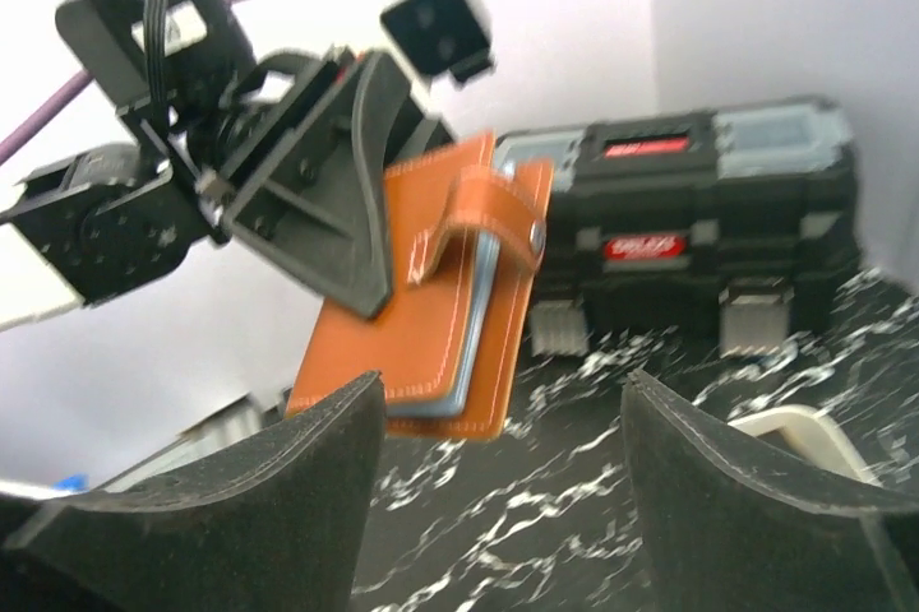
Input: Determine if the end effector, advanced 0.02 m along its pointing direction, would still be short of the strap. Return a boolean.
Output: True
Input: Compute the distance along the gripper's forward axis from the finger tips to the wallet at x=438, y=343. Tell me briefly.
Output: Roughly 0.014 m ahead of the tips.
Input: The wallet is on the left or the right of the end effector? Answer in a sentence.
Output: Pretty sure it's left.
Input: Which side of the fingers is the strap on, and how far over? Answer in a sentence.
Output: My estimate is 0.003 m to the left.
